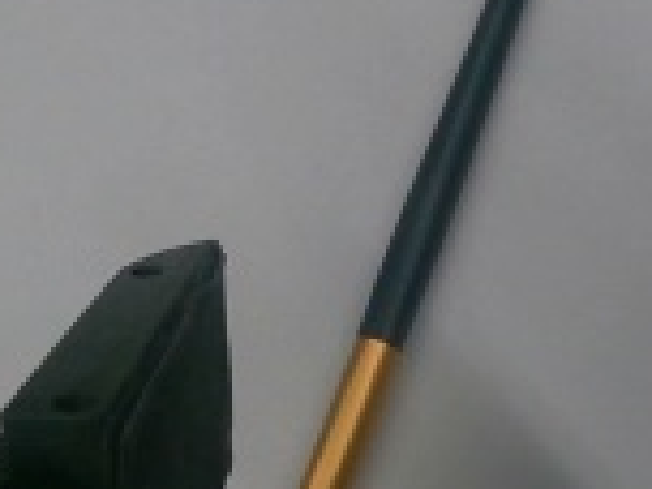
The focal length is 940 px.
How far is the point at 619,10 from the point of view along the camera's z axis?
164 mm

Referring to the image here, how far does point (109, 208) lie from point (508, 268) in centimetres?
7.0

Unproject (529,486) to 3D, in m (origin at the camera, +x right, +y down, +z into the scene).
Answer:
(0.031, 0.037, 0.138)

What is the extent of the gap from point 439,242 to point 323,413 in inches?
1.31

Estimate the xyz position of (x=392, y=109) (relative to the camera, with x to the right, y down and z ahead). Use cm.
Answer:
(1.2, -2.4, 16.4)

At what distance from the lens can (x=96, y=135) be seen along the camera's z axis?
172 mm

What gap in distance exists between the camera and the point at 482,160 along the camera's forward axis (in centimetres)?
15.8

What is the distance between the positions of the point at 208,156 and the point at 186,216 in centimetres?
1.2

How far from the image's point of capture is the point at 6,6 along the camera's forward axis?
0.609 ft

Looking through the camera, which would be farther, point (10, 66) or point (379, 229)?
point (10, 66)

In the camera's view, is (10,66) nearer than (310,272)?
No

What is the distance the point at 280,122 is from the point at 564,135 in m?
0.050

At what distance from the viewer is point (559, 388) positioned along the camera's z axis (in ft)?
0.468

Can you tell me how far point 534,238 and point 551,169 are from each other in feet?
0.042

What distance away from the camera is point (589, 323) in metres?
0.145

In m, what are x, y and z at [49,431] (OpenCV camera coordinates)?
(-0.018, 0.012, 0.063)

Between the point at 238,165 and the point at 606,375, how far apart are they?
0.072 meters

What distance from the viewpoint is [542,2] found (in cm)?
16.7

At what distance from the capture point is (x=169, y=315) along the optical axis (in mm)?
78

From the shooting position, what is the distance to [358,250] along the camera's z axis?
0.156 metres

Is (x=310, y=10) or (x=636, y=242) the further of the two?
(x=310, y=10)
